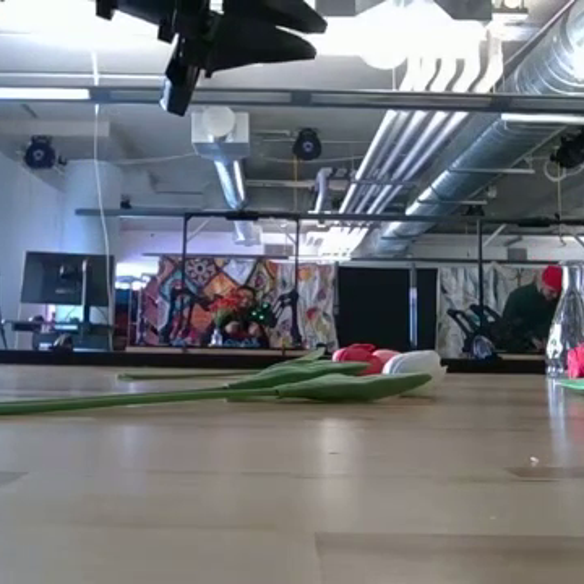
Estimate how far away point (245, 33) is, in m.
0.366
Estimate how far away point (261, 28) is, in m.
0.371
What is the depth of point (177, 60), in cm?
39.3
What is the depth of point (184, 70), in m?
0.405
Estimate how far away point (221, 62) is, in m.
0.365
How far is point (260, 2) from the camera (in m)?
0.326
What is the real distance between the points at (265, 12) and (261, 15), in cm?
0.3
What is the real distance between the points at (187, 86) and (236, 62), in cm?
4.3
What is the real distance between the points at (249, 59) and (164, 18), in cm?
6.1
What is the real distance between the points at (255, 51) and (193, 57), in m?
0.046
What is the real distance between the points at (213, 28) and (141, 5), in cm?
5.2
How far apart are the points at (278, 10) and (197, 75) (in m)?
0.122
